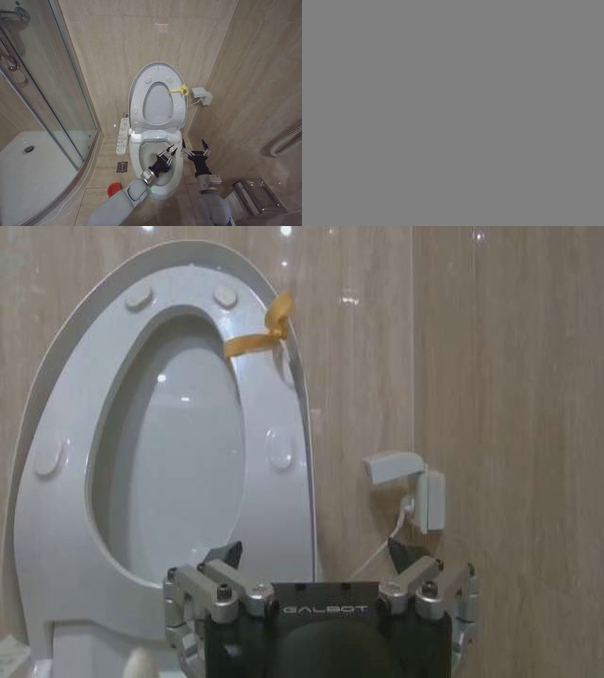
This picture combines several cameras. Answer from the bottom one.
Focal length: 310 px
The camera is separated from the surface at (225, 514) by 44.6 cm.
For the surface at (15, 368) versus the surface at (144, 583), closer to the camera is the surface at (144, 583).
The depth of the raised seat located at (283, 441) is 39.7 cm.
